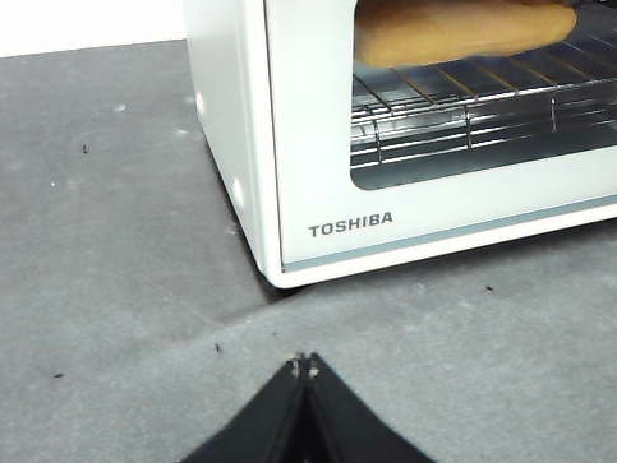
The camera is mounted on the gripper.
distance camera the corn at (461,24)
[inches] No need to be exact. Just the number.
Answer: 13
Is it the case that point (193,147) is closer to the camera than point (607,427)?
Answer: No.
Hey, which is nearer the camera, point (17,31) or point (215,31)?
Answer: point (215,31)
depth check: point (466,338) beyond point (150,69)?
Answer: No.
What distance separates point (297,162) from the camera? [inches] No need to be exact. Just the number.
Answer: 9
